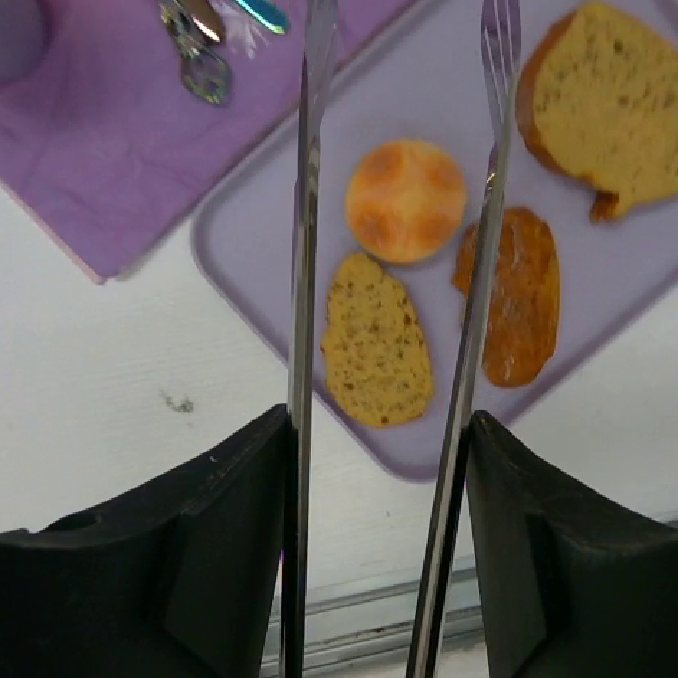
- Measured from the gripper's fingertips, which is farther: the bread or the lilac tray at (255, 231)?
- The lilac tray.
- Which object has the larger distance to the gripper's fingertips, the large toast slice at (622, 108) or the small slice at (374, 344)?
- The large toast slice.
